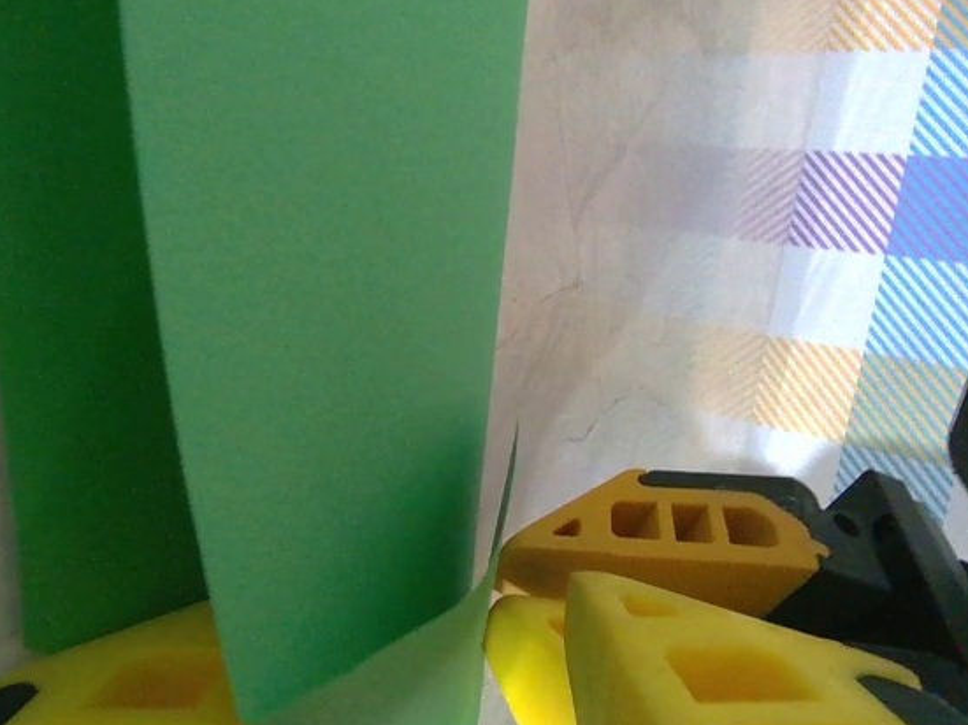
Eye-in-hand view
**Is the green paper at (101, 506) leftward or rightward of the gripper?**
left

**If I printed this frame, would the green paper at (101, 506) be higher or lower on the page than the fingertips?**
higher

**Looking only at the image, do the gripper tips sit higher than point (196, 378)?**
no

